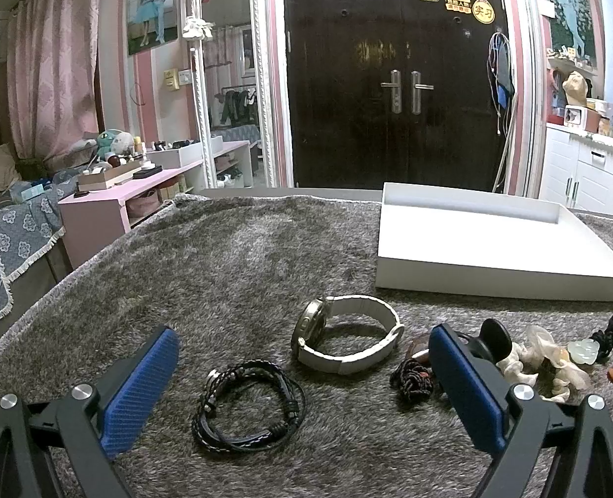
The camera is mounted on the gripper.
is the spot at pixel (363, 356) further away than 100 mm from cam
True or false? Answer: true
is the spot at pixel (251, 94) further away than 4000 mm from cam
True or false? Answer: false
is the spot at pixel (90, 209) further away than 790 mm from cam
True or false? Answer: true
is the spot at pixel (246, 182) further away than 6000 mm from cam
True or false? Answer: false
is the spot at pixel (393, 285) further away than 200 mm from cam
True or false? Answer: true
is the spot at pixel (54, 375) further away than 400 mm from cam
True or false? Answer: false
